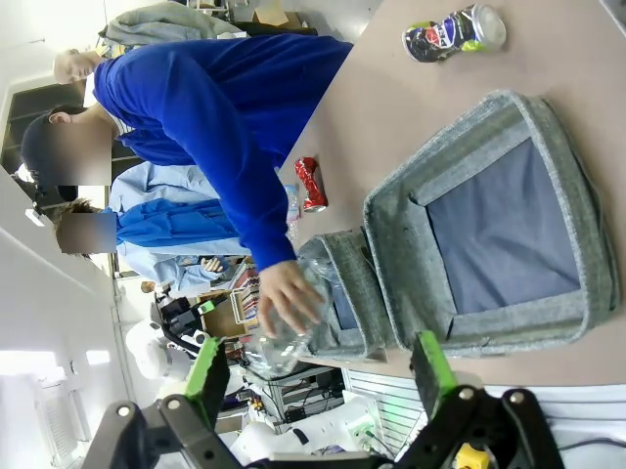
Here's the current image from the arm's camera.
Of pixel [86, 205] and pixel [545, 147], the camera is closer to pixel [545, 147].
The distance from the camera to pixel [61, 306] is 2971mm.
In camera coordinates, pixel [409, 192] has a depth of 484mm.
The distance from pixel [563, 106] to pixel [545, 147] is 95mm.
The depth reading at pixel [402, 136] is 514mm.
